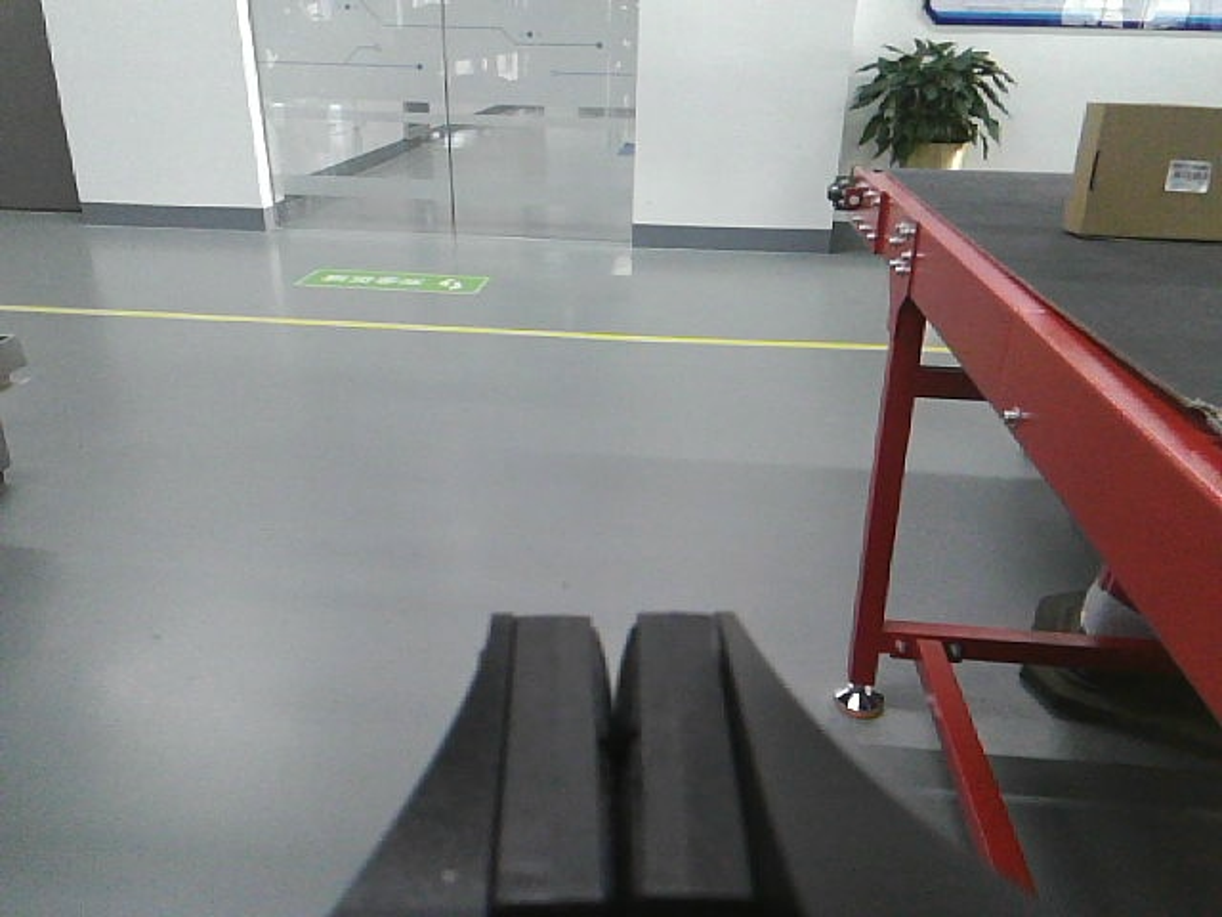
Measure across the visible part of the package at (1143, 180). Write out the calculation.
Actual size ≈ 13.8 cm
Edge pixels: (1141, 237), (1146, 104)
Size in the image = √((1146 − 1141)² + (237 − 104)²) = 133 px
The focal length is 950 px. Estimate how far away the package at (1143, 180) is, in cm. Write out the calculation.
Depth = focal length × actual size ÷ size in the image = 950 × 13.8 ÷ 133 = 98.6 cm
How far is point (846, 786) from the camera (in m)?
0.087
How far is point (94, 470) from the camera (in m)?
2.191
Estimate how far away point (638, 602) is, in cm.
172.9
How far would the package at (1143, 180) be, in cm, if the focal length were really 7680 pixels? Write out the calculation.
Depth = focal length × actual size ÷ size in the image = 7680 × 13.8 ÷ 133 = 796.9 cm
